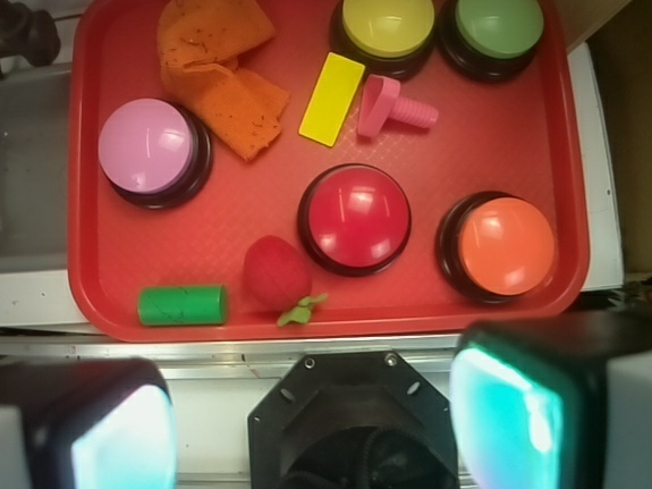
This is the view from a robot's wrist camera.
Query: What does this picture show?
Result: A red tray holds several colorful dome-shaped buttons with dark bases, along with an orange cloth, toy-like pieces and a strawberry-like object, seen from above with gripper parts at the bottom edge.
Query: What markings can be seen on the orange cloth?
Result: Small dark specks
Query: 30 inches: is the green button located at column 497, row 20 farther than that from the camera?
Result: No.
Query: The point at column 567, row 103 is how far from the camera?
Result: It's roughly 12.0 inches from the lens.
Query: What's the 3D distance the green button located at column 497, row 20 to the block located at column 180, row 306?
Result: I'd say 12.9 inches.
